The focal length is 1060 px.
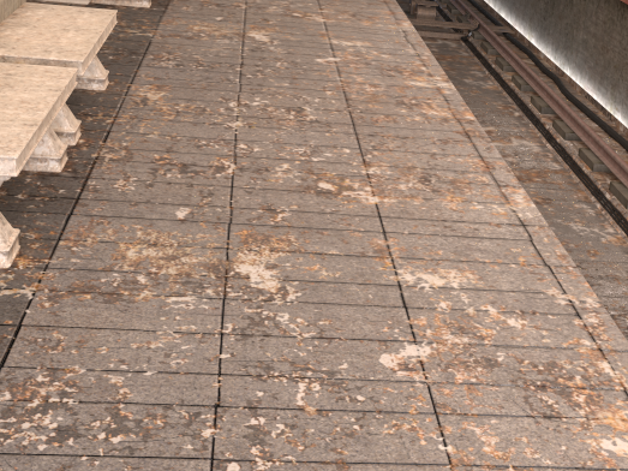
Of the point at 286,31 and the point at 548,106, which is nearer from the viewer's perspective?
the point at 286,31

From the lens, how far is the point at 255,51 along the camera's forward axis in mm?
8786

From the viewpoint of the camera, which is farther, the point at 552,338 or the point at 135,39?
the point at 135,39

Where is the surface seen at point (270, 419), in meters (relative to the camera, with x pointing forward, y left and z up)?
(3.63, 0.14, -0.61)

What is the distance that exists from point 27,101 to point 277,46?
420cm

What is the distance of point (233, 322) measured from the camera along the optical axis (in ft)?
14.0

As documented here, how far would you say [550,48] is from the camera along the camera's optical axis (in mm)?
14479

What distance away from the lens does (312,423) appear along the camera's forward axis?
3628mm

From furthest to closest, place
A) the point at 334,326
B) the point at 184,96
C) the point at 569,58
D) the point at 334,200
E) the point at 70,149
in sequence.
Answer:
the point at 569,58 > the point at 184,96 > the point at 70,149 > the point at 334,200 > the point at 334,326

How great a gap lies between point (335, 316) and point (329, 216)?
1.12 m

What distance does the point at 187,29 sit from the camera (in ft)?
30.6

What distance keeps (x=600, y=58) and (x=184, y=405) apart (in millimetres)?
9879

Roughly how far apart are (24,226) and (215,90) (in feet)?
9.08

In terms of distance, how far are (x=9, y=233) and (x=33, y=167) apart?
1105 millimetres

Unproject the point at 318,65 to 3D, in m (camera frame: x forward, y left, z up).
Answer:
(8.51, -0.04, 1.36)

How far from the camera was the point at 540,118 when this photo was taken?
38.2 feet

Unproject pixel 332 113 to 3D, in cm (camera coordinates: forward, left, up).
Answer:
(722, -12, 83)

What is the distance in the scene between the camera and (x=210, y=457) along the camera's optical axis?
11.2 ft

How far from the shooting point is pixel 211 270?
4.70 meters

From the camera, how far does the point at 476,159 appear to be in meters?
6.54

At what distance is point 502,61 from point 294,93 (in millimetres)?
6803

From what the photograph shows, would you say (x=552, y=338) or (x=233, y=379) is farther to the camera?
(x=552, y=338)

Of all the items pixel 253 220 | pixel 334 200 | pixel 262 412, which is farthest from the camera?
pixel 334 200
